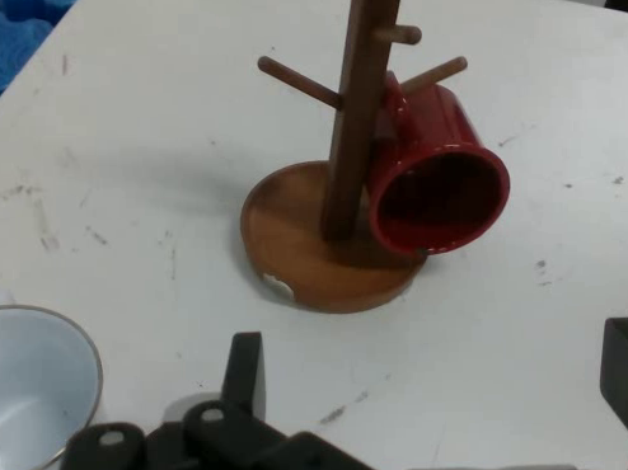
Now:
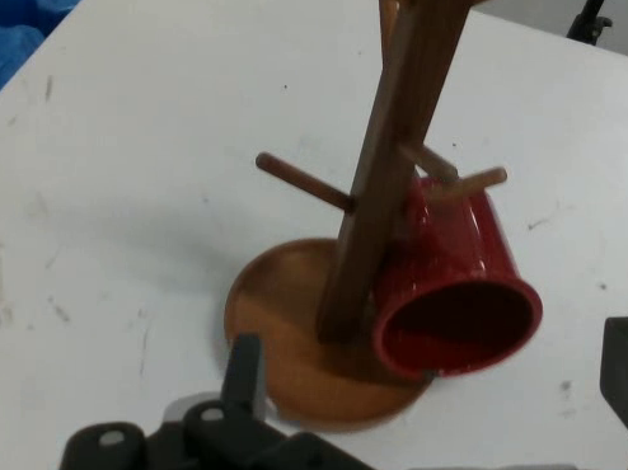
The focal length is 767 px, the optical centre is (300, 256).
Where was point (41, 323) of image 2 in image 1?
[82, 247]
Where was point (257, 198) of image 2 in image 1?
[257, 138]
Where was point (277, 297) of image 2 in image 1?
[284, 210]
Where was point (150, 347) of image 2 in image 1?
[178, 259]
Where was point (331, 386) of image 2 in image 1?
[338, 274]
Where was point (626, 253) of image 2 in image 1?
[585, 158]
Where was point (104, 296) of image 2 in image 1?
[134, 223]
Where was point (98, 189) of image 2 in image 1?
[118, 141]
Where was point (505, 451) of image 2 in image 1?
[493, 317]
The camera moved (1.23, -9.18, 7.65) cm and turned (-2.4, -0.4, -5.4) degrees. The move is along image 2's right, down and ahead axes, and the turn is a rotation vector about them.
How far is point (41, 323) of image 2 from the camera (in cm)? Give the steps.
In image 1: (82, 247)
Lens distortion: small
With the camera's turn undone = (82, 247) rotated by (2.4, 0.4, 5.4) degrees = (91, 195)
Disparity in y = 195 - 323 = -128 px
Pixels from centre = 195 - 256 = -61 px
Depth = (focal length * move down - pixels from centre * move ahead) / disparity = (767 * (-9.18) - (-61) * 7.65) / (-128) = (-7041.06 - (-466.65)) / (-128) = -6574.41 / (-128) = 51.4 cm
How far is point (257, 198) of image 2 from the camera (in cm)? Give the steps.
In image 1: (257, 138)
Lens distortion: small
With the camera's turn undone = (257, 138) rotated by (2.4, 0.4, 5.4) degrees = (275, 102)
Disparity in y = 102 - 198 = -96 px
Pixels from centre = 102 - 256 = -154 px
Depth = (focal length * move down - pixels from centre * move ahead) / disparity = (767 * (-9.18) - (-154) * 7.65) / (-96) = (-7041.06 - (-1178.1)) / (-96) = -5862.96 / (-96) = 61.1 cm
